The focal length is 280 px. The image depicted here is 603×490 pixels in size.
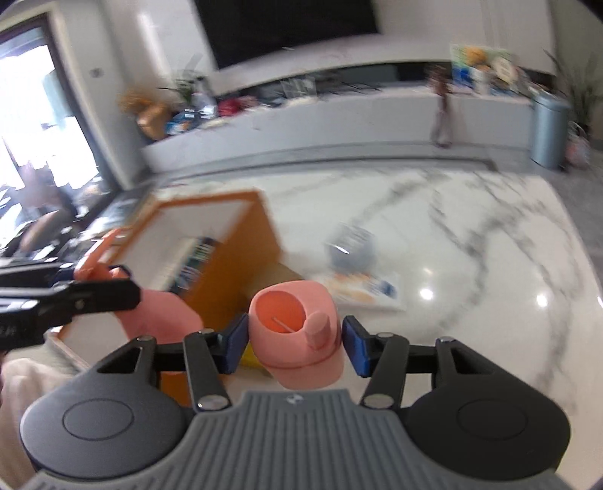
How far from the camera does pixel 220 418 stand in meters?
0.050

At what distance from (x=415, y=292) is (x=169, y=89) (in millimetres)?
2539

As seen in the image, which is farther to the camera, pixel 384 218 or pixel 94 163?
pixel 94 163

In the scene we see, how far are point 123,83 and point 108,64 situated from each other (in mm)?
287

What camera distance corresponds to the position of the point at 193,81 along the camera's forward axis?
6.019ft

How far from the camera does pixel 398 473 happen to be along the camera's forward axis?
0.035 m

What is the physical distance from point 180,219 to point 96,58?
271.3 cm

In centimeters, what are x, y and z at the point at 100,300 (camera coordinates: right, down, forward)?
(-13.5, 3.1, 15.7)

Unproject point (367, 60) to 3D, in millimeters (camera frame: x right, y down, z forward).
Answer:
(434, -1221, 1425)

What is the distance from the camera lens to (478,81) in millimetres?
1143

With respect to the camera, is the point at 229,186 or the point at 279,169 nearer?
the point at 229,186

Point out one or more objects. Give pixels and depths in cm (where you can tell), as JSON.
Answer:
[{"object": "pink cup", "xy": [290, 313], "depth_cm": 13.6}, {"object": "yellow disc", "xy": [251, 358]}, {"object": "clear box", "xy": [351, 249]}, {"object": "cardboard box", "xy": [242, 251], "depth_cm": 33.2}, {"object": "white pouch", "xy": [362, 290], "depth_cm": 32.3}]

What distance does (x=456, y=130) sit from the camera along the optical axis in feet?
4.347

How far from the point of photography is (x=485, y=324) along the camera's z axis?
0.254m

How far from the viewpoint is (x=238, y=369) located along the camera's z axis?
0.304 meters

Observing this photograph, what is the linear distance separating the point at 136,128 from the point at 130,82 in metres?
0.496

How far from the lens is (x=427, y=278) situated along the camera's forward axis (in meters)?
0.326

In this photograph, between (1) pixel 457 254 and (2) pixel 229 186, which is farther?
(2) pixel 229 186
